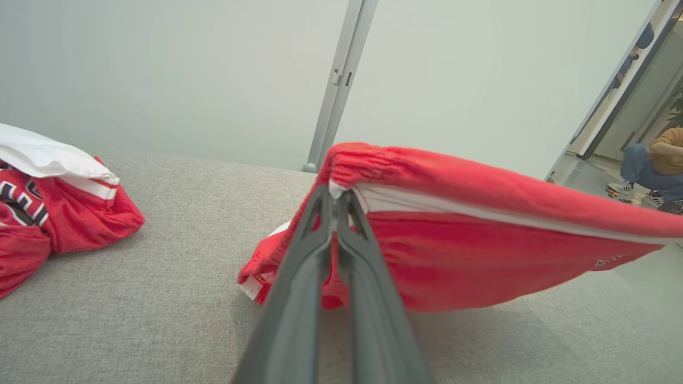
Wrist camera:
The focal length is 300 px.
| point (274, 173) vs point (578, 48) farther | Point (578, 48) |
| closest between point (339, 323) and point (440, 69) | Point (339, 323) |
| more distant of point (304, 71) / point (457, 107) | Point (457, 107) |
